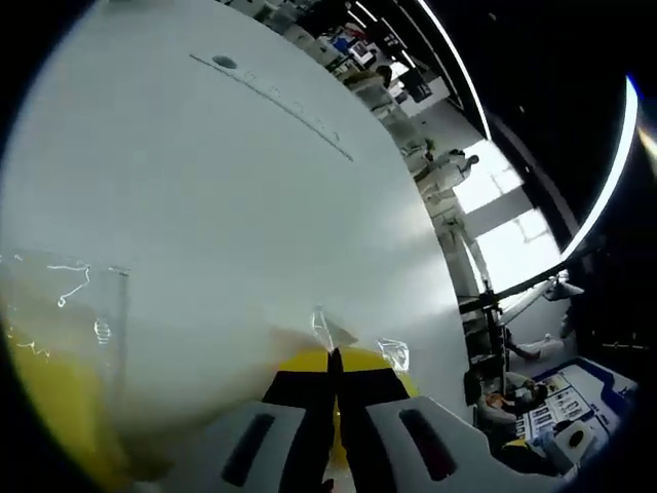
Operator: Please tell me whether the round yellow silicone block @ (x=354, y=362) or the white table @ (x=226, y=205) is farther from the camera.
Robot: the white table
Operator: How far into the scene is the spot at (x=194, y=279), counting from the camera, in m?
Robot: 0.094 metres
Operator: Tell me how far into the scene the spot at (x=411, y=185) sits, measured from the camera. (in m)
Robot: 0.660 metres
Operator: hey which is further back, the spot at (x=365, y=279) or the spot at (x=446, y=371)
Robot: the spot at (x=446, y=371)
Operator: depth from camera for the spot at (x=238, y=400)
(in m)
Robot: 0.082 metres
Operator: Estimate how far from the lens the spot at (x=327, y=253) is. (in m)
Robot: 0.186 metres
